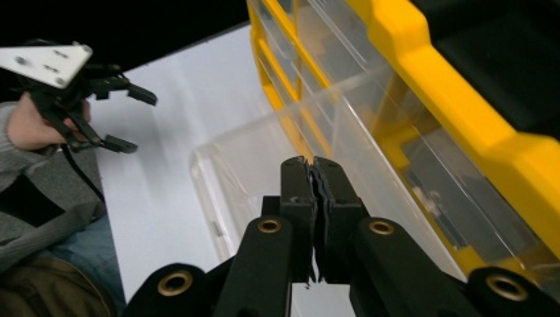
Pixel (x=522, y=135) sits 4.1 in from the camera.
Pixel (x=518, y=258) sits 6.5 in from the camera.
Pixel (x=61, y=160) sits 49.2 in from the camera.
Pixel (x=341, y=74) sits 8.2 in from the camera.
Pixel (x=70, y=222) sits 21.8 in from the camera.
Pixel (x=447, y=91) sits 4.7 in from the camera.
